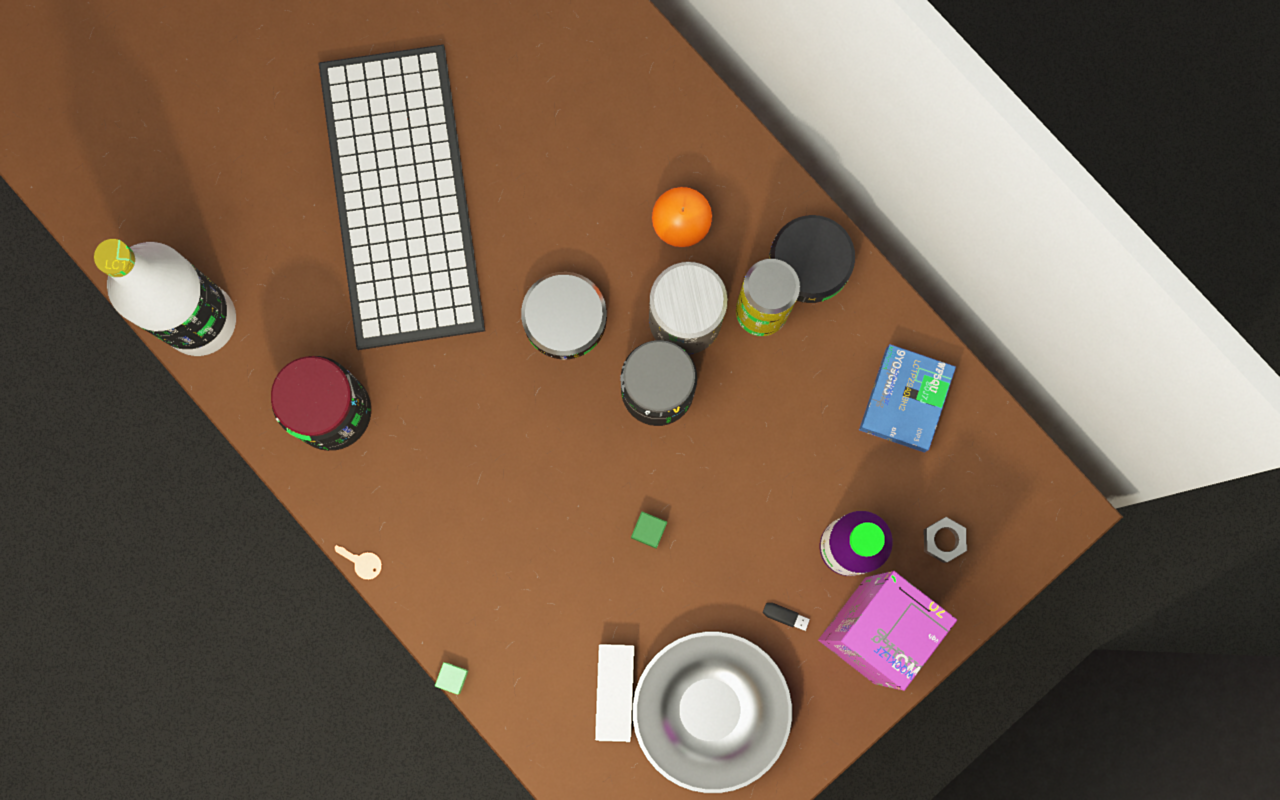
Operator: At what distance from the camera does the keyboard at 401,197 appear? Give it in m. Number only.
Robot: 1.79
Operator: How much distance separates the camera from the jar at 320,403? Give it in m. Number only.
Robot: 1.65
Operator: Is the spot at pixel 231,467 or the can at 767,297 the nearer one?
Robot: can at 767,297
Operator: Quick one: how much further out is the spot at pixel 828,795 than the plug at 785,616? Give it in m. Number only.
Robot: 0.62
